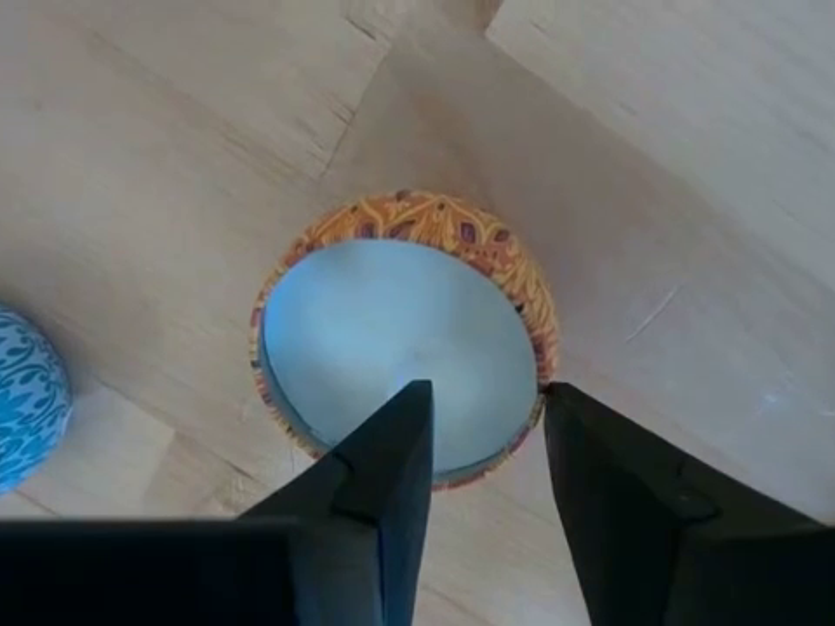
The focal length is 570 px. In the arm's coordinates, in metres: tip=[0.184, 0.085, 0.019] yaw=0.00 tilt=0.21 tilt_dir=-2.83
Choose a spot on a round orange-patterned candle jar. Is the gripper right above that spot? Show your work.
Round orange-patterned candle jar: at (404, 298)
Where the gripper would land: (497, 405)
Error right in the image ≈ -0.018 m
Error up in the image ≈ 0.021 m
Image right, in the arm's axes = (cos(yaw), sin(yaw)) = (cos(0.00), sin(0.00)) = (1.000, 0.000)
Image up, in the arm's axes = (-sin(yaw), cos(yaw)) = (0.000, 1.000)
Move = error right × image right + error up × image up = -0.018 × (1.000, 0.000) + 0.021 × (0.000, 1.000) = (-0.018, 0.021) m
New position = tip + move = (0.184, 0.085) + (-0.018, 0.021) = (0.166, 0.106) m
Length of the move = √((-0.018)² + 0.021²) = 0.028 m
Lined up (within 0.02 m)? 0.028 ≥ 0.02, so no
